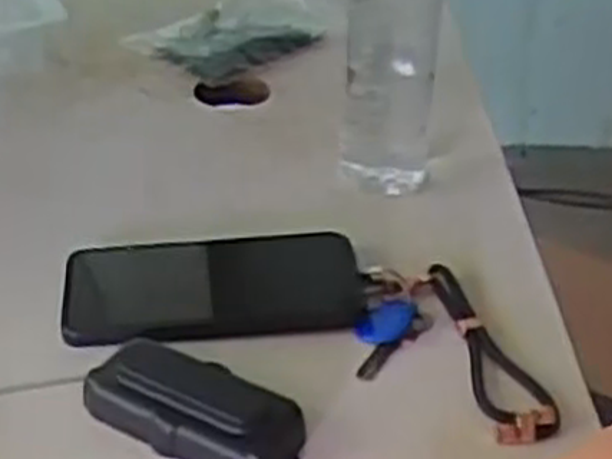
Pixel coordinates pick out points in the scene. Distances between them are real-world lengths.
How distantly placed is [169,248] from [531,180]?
1.728m

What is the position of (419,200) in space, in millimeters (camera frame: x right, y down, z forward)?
(75, -20, 722)

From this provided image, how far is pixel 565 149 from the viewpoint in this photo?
240.2 cm

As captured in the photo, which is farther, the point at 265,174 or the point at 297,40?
the point at 297,40

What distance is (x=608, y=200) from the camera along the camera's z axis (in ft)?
7.772

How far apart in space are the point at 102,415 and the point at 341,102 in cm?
38.0

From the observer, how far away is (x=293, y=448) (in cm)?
51.1

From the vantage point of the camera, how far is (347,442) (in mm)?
521

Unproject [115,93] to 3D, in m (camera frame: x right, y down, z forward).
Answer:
(-0.149, -0.106, 0.828)

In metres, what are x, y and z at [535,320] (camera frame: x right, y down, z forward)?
(0.126, 0.050, 0.604)

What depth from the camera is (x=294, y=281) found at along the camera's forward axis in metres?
0.686

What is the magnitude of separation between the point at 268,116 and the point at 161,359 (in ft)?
1.075

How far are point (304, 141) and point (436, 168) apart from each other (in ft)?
0.325

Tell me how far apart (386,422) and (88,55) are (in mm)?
481

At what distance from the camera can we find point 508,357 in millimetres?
577

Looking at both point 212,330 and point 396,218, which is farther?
point 396,218

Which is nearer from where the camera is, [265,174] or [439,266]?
[439,266]

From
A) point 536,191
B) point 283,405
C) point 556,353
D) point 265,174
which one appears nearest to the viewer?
point 283,405

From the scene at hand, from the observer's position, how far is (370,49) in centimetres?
71.7

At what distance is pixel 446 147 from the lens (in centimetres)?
78.3

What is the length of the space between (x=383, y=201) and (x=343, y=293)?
6.9 centimetres

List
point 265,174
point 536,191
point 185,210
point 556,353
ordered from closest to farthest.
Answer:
point 556,353 < point 185,210 < point 265,174 < point 536,191

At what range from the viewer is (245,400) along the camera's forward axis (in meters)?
0.515
